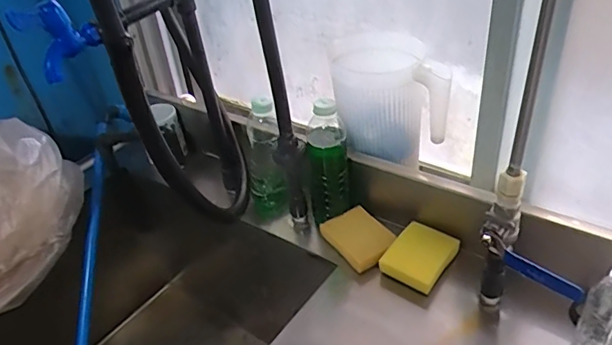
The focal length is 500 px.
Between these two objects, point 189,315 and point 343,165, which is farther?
point 189,315

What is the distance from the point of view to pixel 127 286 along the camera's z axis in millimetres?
1166

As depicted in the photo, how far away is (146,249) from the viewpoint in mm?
1154

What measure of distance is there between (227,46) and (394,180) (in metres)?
0.48

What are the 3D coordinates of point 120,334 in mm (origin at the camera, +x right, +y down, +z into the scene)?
(-419, 366, 1121)

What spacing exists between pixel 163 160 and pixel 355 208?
12.45 inches

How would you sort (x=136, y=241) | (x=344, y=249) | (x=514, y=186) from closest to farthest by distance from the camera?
(x=514, y=186)
(x=344, y=249)
(x=136, y=241)

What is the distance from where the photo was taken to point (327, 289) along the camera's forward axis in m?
0.70

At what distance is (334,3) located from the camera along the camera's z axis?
2.629ft

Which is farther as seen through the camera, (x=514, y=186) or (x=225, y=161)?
(x=225, y=161)

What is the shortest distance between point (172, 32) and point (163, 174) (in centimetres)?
46.6

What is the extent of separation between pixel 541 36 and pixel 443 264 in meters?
0.35

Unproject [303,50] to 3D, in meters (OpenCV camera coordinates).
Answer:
(-0.004, -0.223, 0.908)

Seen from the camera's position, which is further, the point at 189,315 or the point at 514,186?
the point at 189,315

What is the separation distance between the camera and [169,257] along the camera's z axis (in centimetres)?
119.3

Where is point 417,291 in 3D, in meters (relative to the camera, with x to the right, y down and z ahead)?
(0.150, 0.160, 0.666)

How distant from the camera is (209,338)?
111.2cm

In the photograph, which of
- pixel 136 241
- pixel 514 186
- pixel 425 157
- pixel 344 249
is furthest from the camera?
pixel 136 241

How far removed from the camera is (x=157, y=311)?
1157mm

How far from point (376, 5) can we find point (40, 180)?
0.62m

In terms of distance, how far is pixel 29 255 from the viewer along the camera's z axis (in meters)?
0.82

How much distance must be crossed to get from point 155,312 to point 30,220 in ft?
1.45

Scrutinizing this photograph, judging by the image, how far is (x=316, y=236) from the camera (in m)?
0.83
